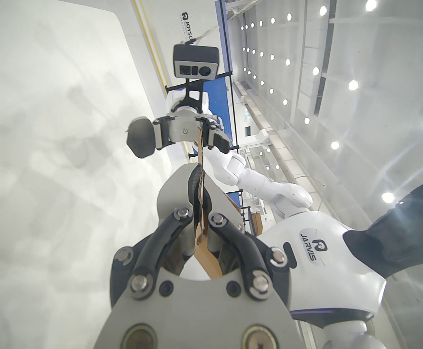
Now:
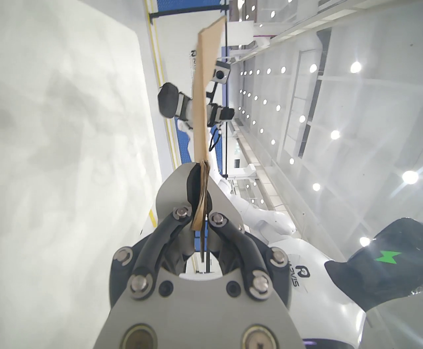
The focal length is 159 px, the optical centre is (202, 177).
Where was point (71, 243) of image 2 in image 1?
[96, 248]
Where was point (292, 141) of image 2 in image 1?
[306, 98]
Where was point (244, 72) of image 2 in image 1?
[244, 27]
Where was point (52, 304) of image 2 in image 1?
[90, 304]
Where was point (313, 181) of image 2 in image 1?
[332, 140]
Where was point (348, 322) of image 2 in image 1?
[367, 291]
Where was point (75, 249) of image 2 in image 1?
[101, 252]
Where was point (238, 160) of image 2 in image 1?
[248, 128]
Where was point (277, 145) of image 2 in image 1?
[290, 104]
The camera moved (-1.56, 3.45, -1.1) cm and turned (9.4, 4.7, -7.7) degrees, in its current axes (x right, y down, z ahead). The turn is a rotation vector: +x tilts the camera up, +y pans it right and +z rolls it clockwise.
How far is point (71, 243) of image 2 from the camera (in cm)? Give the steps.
Same point in image 1: (96, 248)
Lens distortion: too large to triangulate
Depth by eye ≈ 25.3 cm
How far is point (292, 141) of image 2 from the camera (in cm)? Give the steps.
Same point in image 1: (306, 98)
Lens distortion: small
With the camera's turn undone = (306, 98) rotated by (-9.4, -4.7, 7.7) degrees = (290, 143)
Shift in x = 290 - 292 = -2 px, too small to triangulate
Depth by eye ≈ 519.0 cm
